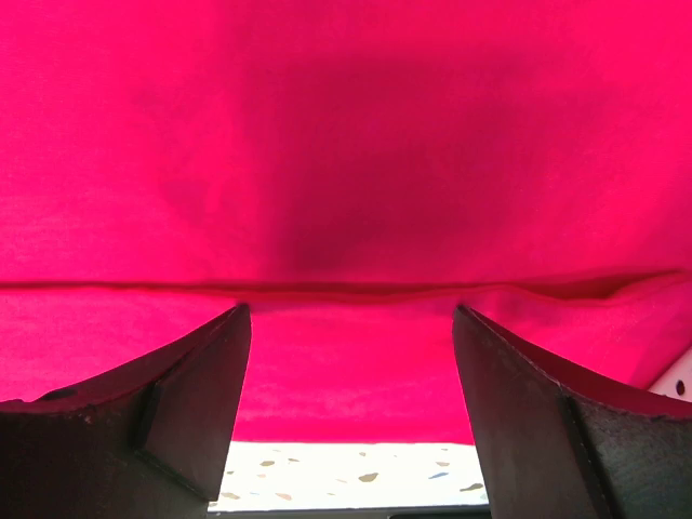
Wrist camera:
Check whether the distance from the camera to the spot at pixel x=530, y=172 exceeds 87 millimeters. Answer: yes
Tell me the distance from the viewpoint to the spot at pixel x=170, y=176. (in mm) Answer: ~121 millimeters
Tell me which of the spot at pixel x=564, y=247 and the spot at pixel x=230, y=503 sits nearer to the lens. Answer: the spot at pixel x=564, y=247
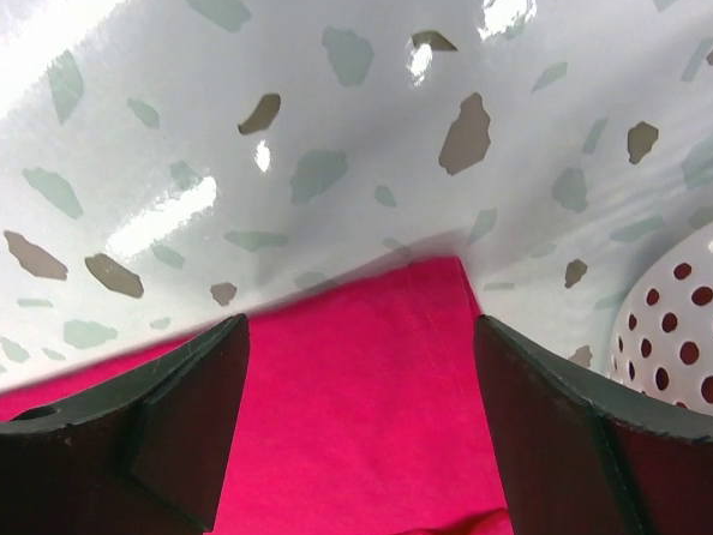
Check whether the distance from the camera to the spot at pixel x=671, y=390 exceeds 60 millimeters. Answer: yes
Tell me the distance from the viewpoint to the spot at pixel x=658, y=156. (in mm) Answer: ~131 millimeters
Tell me which of the spot at pixel x=121, y=296 and the spot at pixel x=239, y=520 sits nearer to the lens. Answer: the spot at pixel x=121, y=296
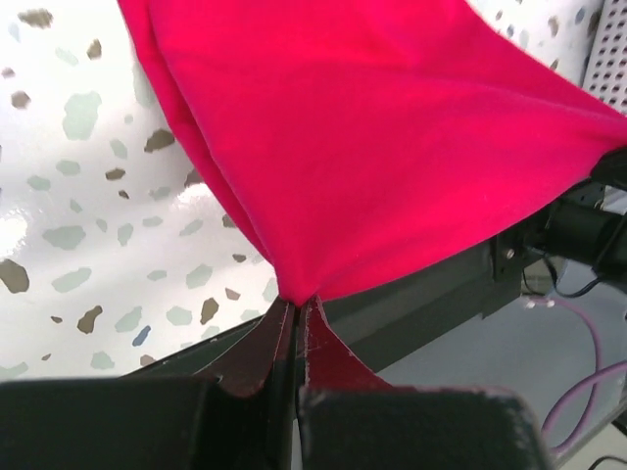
Check whether the distance from the camera to the spot at pixel x=31, y=235 exceeds 120 millimeters. Answer: yes
Tell me the distance from the viewpoint to the spot at pixel x=274, y=380. (in mm) Answer: ~73 millimeters
Tell me which of the spot at pixel x=37, y=263 and the spot at pixel x=451, y=331 sits nearer to the lens. Answer: the spot at pixel x=37, y=263
